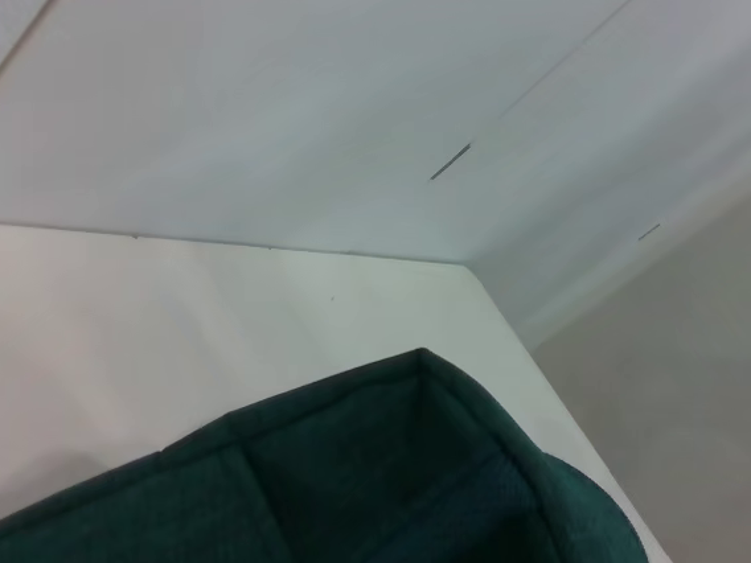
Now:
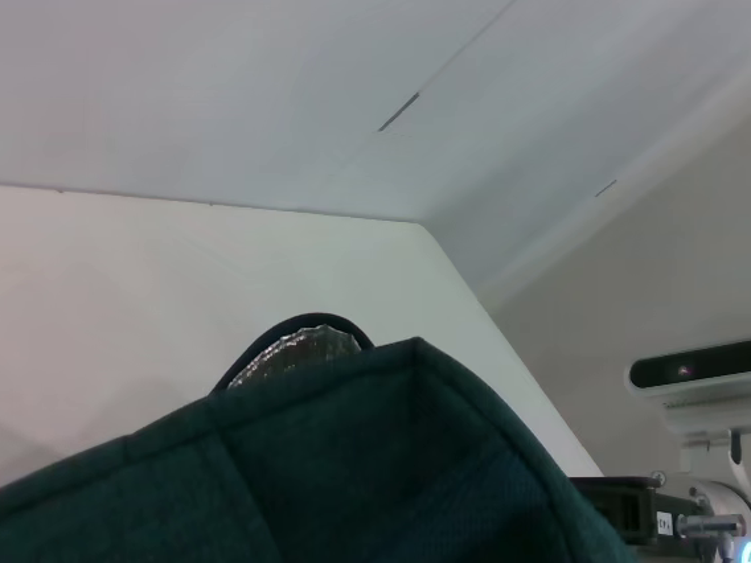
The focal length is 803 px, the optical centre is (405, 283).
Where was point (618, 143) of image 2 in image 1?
[662, 189]
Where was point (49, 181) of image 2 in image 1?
[125, 227]
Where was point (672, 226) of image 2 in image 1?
[715, 270]
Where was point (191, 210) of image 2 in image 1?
[251, 253]
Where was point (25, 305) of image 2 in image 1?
[102, 345]
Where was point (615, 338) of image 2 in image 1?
[656, 381]
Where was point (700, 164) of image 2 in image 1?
[744, 209]
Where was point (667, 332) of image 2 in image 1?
[708, 376]
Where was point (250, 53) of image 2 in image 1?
[315, 111]
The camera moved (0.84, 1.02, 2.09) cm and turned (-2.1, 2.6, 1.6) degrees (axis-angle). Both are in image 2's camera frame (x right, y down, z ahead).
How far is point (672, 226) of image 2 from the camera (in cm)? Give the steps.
In image 1: (715, 270)
Lens distortion: small
Corrected for the turn = (715, 270) rotated by (2.1, -2.6, -1.6) degrees = (673, 233)
Shift in y = 233 − 226 = 7 px, too small to triangulate
Estimated depth ≈ 149.0 cm
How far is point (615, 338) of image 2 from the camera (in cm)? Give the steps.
In image 1: (656, 381)
Lens distortion: small
Corrected for the turn = (656, 381) rotated by (2.1, -2.6, -1.6) degrees = (618, 344)
Shift in y = 344 − 338 = 6 px, too small to triangulate
Estimated depth ≈ 154.8 cm
